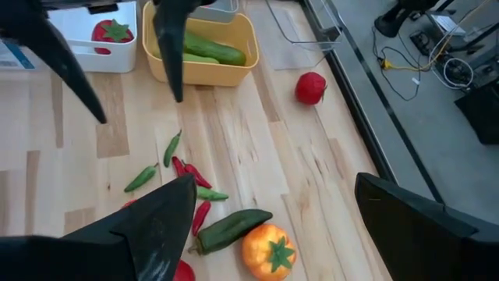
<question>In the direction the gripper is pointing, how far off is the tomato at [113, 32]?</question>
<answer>0.359 m.</answer>
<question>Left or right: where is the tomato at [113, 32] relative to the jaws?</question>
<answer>Left.</answer>
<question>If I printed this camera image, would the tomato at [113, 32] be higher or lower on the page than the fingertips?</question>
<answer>Higher.</answer>
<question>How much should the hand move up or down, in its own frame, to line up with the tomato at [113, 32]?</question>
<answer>Up by 0.080 m.</answer>
